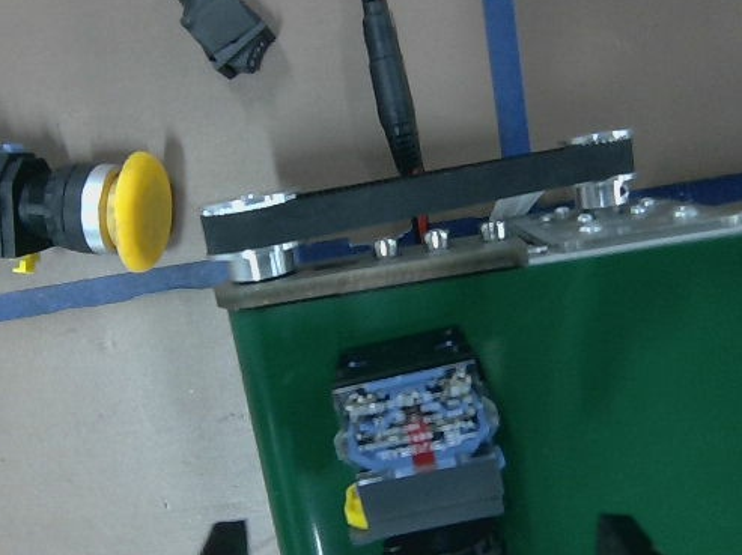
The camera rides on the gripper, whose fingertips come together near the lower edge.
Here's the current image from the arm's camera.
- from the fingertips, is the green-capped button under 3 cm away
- Yep
